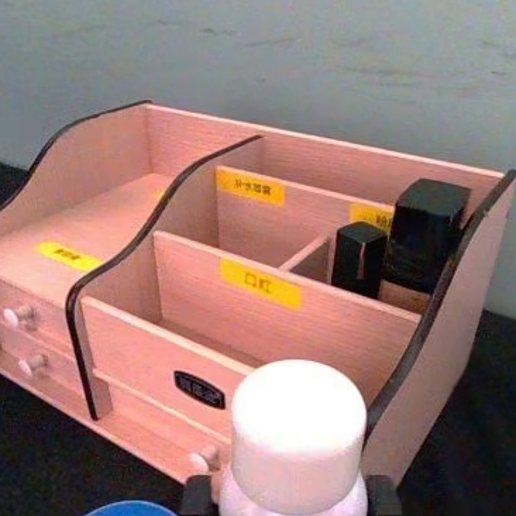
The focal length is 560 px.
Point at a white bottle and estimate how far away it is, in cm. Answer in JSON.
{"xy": [292, 496], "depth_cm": 13.2}
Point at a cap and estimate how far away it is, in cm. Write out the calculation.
Position in the image: (299, 412)
Opposite edges: (298, 360), (298, 513)
Span in pixels = 513 - 360 = 153 px
Actual span ≈ 3.8 cm
Distance from the camera = focal length * actual span / span in pixels = 560 * 3.8 / 153 = 13.9 cm
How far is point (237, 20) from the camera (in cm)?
44.7
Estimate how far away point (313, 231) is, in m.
0.324
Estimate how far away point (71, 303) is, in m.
0.282
